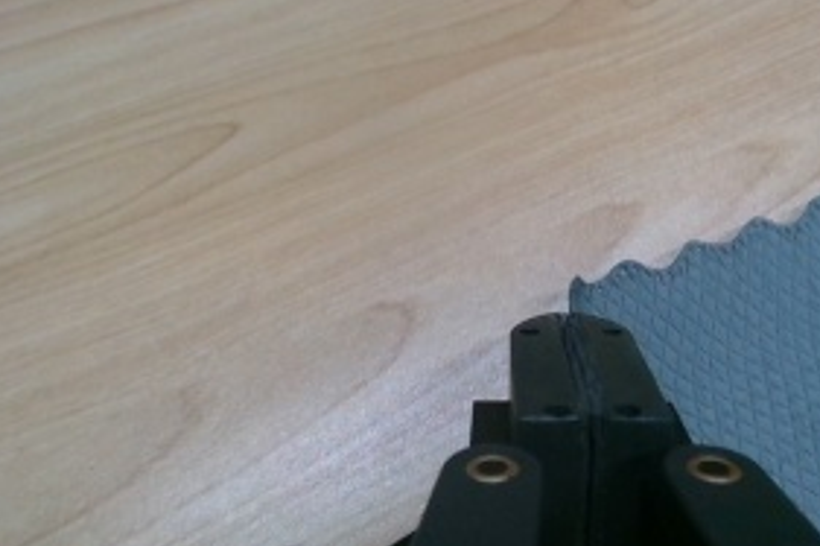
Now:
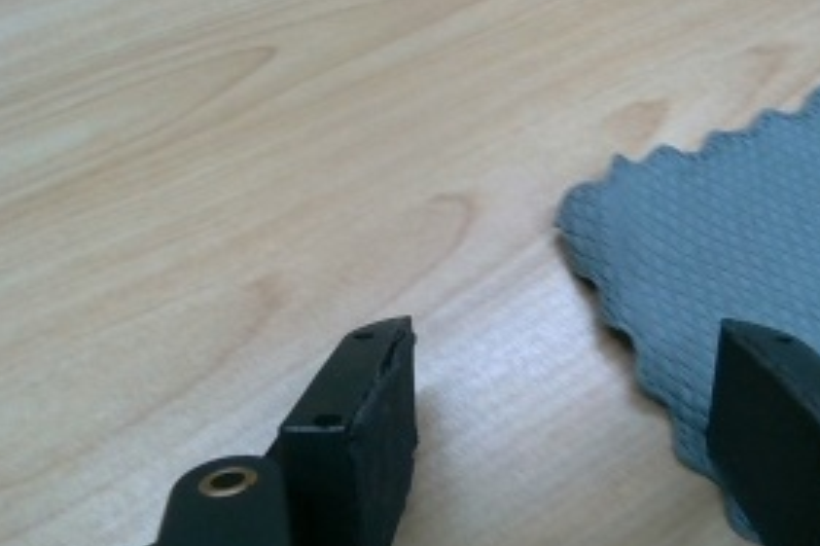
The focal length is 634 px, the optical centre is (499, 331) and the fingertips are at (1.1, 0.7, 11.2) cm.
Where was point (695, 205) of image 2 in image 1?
[650, 338]
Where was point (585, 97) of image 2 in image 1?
[551, 196]
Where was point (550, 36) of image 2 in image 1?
[524, 122]
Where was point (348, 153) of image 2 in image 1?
[294, 248]
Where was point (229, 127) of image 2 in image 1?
[180, 211]
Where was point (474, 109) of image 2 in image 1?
[431, 204]
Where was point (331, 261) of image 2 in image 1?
[259, 371]
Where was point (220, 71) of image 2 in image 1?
[181, 148]
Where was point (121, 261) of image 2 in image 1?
[52, 356]
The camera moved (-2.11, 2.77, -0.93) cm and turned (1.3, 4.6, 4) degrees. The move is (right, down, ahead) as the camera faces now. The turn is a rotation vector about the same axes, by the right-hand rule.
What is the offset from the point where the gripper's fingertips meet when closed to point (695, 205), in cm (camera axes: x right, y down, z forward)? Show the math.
In image 1: (650, 338)
Lens distortion: small
Without the rotation = (650, 338) rotated by (-1.3, -4.6, -4) degrees = (598, 344)
Disparity in y = 344 − 205 = 139 px
Pixels from centre = 344 − 331 = 13 px
Depth = (focal length × move down − pixels from centre × move ahead) ÷ disparity = (634 × 2.77 − 13 × (-0.93)) ÷ 139 = (1756.18 − (-12.09)) ÷ 139 = 1768.27 ÷ 139 = 12.7 cm
Right of the camera = (x − centre x) × depth ÷ focal length = (695 − 499) × 12.7 ÷ 634 = 3.9 cm
Down from the camera = (y − centre y) × depth ÷ focal length = (205 − 331) × 12.7 ÷ 634 = -2.5 cm
Offset = (right, down, depth) − fingertips = (3.9, -2.5, 12.7) − (1.1, 0.7, 11.2) = (2.8, -3.2, 1.5) cm
Between the fingers? no
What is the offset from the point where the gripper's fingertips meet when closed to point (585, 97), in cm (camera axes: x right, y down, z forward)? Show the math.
In image 1: (551, 196)
Lens distortion: small
Without the rotation = (551, 196) rotated by (-1.3, -4.6, -4) degrees = (491, 210)
Disparity in y = 210 − 97 = 113 px
Pixels from centre = 210 − 331 = -121 px
Depth = (focal length × move down − pixels from centre × move ahead) ÷ disparity = (634 × 2.77 − (-121) × (-0.93)) ÷ 113 = (1756.18 − 112.53) ÷ 113 = 1643.65 ÷ 113 = 14.5 cm
Right of the camera = (x − centre x) × depth ÷ focal length = (585 − 499) × 14.5 ÷ 634 = 2.0 cm
Down from the camera = (y − centre y) × depth ÷ focal length = (97 − 331) × 14.5 ÷ 634 = -5.4 cm
Offset = (right, down, depth) − fingertips = (2.0, -5.4, 14.5) − (1.1, 0.7, 11.2) = (0.9, -6.1, 3.3) cm
Between the fingers? no
